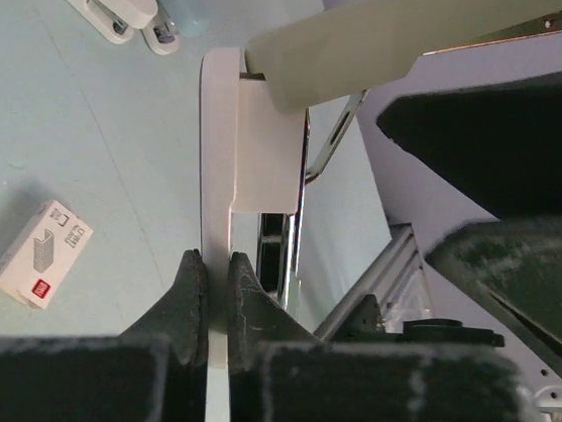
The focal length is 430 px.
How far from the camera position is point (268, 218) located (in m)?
0.14

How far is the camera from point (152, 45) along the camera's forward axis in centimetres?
32.9

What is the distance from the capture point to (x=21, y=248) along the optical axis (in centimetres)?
21.4

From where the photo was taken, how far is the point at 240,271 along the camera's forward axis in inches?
4.73

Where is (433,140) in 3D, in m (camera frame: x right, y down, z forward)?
(0.052, -0.024, 0.157)

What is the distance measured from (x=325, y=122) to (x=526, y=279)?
1.554 feet

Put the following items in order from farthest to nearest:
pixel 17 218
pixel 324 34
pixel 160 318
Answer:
pixel 17 218, pixel 324 34, pixel 160 318

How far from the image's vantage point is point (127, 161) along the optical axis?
299mm

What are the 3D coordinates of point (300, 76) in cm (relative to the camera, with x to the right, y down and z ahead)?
(0.5, -3.4, 11.0)

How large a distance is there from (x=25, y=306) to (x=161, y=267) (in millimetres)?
101

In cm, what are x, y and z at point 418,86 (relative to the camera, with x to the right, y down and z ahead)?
(20.1, -18.5, 67.1)

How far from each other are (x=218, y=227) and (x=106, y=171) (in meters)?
0.19

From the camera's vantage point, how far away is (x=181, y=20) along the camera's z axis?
30.9 centimetres

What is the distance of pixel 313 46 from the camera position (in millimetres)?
107

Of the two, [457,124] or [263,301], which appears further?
[457,124]

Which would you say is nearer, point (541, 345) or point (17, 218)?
point (541, 345)

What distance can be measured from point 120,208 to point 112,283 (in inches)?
2.02

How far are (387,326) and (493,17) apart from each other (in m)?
0.56

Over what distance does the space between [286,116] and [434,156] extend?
70 mm

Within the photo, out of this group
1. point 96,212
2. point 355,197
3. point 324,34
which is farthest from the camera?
point 355,197

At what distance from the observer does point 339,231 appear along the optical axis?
55.1 cm

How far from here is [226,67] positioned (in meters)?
0.11
